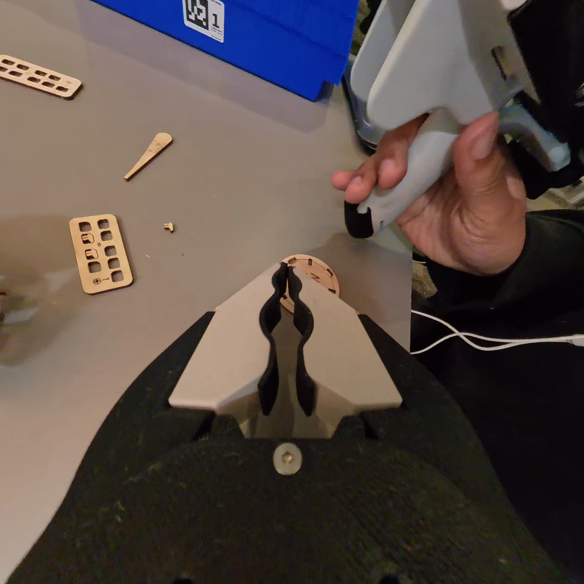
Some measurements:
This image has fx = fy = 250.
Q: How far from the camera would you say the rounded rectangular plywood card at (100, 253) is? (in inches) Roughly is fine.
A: 6
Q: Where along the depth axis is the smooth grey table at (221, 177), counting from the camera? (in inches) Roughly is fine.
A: 8
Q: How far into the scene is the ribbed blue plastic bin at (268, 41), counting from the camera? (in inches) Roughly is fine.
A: 10
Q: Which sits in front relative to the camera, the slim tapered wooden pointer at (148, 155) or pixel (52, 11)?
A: slim tapered wooden pointer at (148, 155)
